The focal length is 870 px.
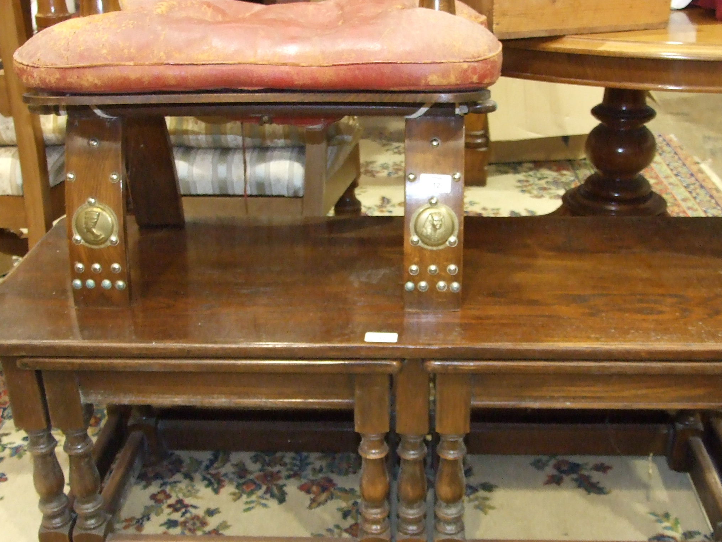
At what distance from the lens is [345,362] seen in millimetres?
1069

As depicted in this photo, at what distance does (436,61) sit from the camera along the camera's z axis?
1.00 m

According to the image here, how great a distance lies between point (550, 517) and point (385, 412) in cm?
42

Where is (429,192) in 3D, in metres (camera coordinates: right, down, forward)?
(0.09, -0.10, 1.09)

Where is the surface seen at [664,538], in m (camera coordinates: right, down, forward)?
(0.46, 0.41, 1.30)

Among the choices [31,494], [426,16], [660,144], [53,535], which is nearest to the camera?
[426,16]

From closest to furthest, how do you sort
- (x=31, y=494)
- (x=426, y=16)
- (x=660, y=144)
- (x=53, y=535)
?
1. (x=426, y=16)
2. (x=53, y=535)
3. (x=31, y=494)
4. (x=660, y=144)

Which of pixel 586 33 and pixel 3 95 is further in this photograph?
pixel 3 95

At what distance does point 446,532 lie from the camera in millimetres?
1193

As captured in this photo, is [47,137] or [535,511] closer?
[535,511]

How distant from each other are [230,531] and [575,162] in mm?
2004

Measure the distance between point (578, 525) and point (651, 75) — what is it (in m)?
0.70

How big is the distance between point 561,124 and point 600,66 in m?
1.75

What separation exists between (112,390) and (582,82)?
2.39 feet

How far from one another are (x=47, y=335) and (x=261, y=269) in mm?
300

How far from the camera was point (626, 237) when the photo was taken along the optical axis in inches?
52.5

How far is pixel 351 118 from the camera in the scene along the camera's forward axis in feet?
6.25

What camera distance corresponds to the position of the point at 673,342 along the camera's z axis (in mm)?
1039

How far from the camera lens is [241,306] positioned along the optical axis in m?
1.15

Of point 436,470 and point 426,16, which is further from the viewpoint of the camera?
point 436,470

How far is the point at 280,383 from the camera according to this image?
1.11m

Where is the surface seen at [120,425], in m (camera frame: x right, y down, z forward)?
(-0.41, 0.26, 1.50)

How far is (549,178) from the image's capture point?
2.80m
